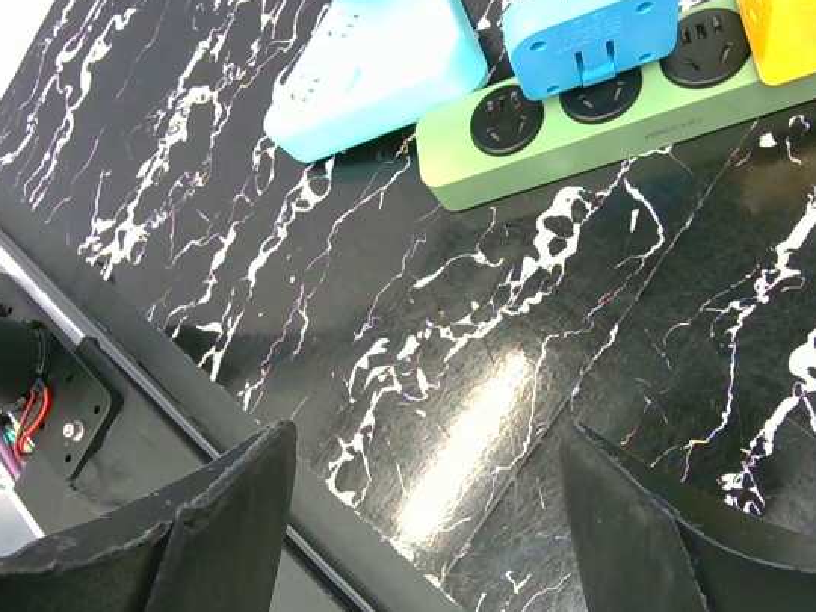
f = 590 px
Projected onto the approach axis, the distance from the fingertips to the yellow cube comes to 5.5 in.
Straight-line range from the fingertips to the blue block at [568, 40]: 6.7 in.
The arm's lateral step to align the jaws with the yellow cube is 5.3 in to the right.
